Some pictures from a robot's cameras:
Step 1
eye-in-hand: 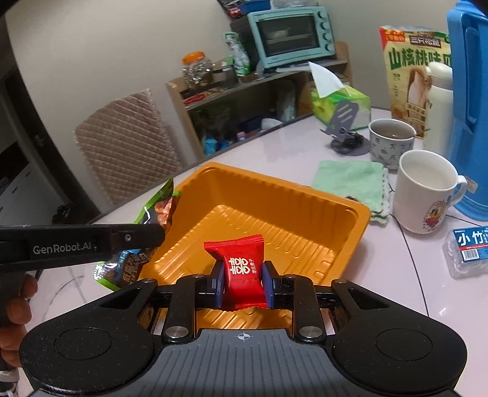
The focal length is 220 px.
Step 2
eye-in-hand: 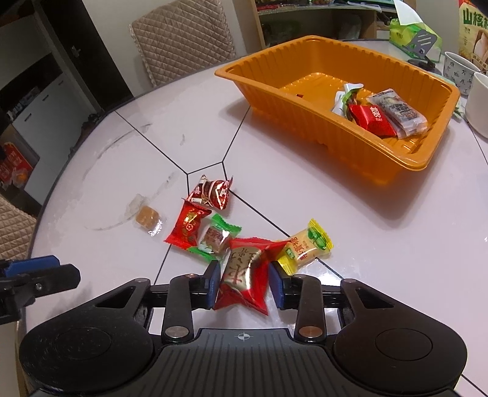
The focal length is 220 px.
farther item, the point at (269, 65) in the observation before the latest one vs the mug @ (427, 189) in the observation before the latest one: the point at (269, 65) in the observation before the latest one
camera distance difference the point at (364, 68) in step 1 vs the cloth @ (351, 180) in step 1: 0.561 m
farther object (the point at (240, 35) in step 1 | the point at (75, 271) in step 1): the point at (240, 35) in step 1
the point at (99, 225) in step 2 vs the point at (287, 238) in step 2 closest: the point at (287, 238) in step 2
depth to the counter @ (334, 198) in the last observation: 0.205 m
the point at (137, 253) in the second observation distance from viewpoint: 0.222 m
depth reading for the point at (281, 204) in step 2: 0.215 m
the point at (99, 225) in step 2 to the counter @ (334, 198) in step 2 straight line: 0.287 m
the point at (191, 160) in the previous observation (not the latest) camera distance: 1.375 m
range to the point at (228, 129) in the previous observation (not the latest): 1.244 m
